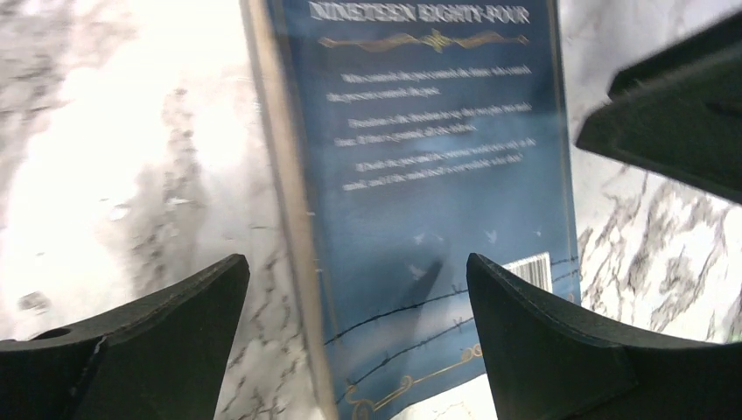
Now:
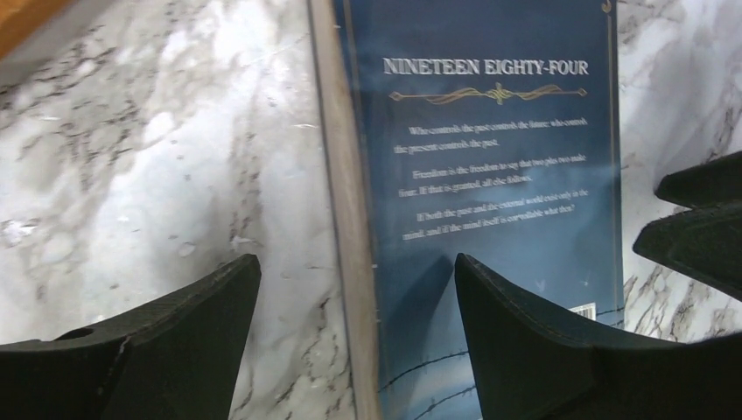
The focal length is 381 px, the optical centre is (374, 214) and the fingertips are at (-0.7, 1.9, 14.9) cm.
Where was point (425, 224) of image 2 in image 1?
[367, 174]
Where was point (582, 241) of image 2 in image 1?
[532, 192]
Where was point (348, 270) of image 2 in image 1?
[294, 229]
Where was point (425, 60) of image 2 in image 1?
[357, 6]
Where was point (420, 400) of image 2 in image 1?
[373, 354]
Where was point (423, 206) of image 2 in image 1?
[363, 156]
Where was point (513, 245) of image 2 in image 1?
[461, 196]
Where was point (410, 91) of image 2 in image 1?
[342, 37]
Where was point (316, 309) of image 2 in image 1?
[263, 270]
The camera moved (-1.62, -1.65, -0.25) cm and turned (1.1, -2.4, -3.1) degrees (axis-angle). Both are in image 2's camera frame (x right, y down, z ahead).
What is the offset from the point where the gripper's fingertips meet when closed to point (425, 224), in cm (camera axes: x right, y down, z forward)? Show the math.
Same point in image 1: (367, 174)
Lens distortion: small
Without the rotation = (367, 174) rotated by (-1.1, 2.4, 3.1) degrees = (385, 181)
Parallax in y = 181 - 224 = -43 px
Pixels from centre = 181 - 214 = -33 px
Depth = (focal length * move down - pixels from centre * move ahead) / parallax = (381 * (-1.65) - (-33) * (-0.25)) / (-43) = (-628.65 - 8.25) / (-43) = -636.9 / (-43) = 14.8 cm
Right of the camera = (x - centre x) * depth / focal length = (425 - 374) * 14.8 / 381 = 2.0 cm
Down from the camera = (y - centre y) * depth / focal length = (224 - 214) * 14.8 / 381 = 0.4 cm
From the fingertips = (right, down, depth) - fingertips = (2.0, 0.4, 14.8) - (-0.7, 1.9, 14.9) = (2.7, -1.5, -0.1) cm
Between the fingers? maybe
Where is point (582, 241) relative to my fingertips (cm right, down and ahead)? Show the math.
Same point in image 1: (532, 192)
Lens distortion: small
Without the rotation = (532, 192) rotated by (-1.1, 2.4, 3.1) degrees = (552, 208)
Parallax in y = 208 - 241 = -33 px
Pixels from centre = 208 - 214 = -6 px
Depth = (focal length * move down - pixels from centre * move ahead) / parallax = (381 * (-1.65) - (-6) * (-0.25)) / (-33) = (-628.65 - 1.5) / (-33) = -630.15 / (-33) = 19.1 cm
Right of the camera = (x - centre x) * depth / focal length = (582 - 374) * 19.1 / 381 = 10.4 cm
Down from the camera = (y - centre y) * depth / focal length = (241 - 214) * 19.1 / 381 = 1.4 cm
From the fingertips = (right, down, depth) - fingertips = (10.4, 1.4, 19.1) - (-0.7, 1.9, 14.9) = (11.1, -0.5, 4.2) cm
Between the fingers? no
